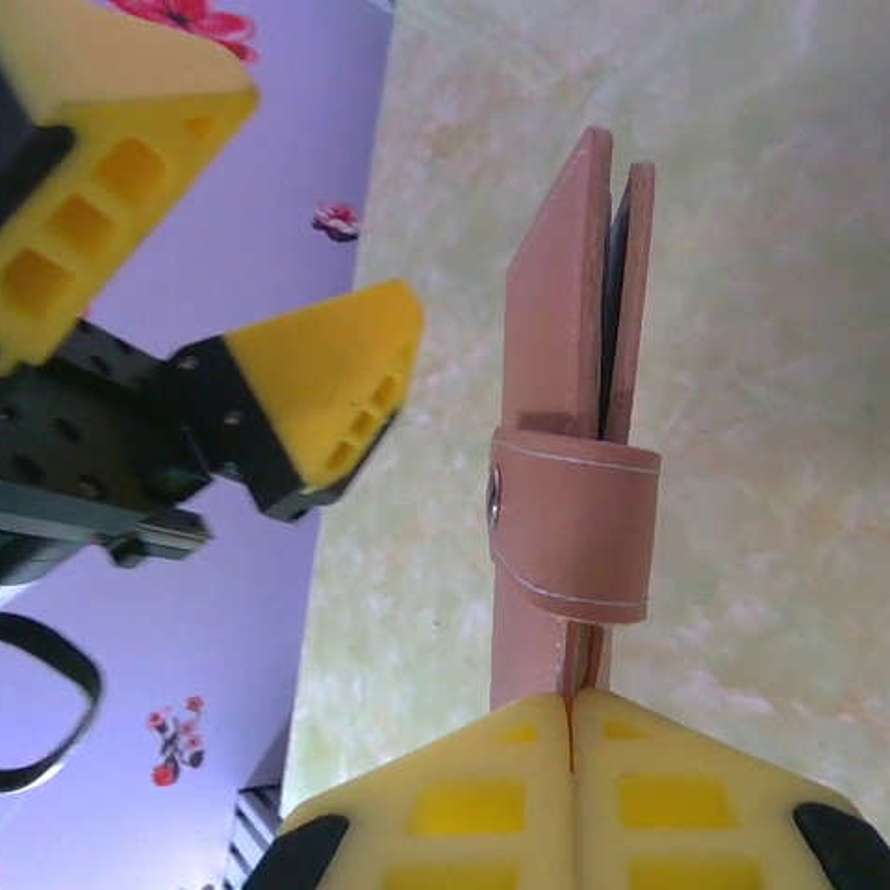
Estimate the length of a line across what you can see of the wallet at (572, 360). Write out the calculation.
Real size ≈ 7.3 cm
Opposite edges: (572, 149), (572, 692)
Apparent size = 692 − 149 = 543 px
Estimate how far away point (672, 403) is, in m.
0.30
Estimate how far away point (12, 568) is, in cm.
16.2
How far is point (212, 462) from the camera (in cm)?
21.1
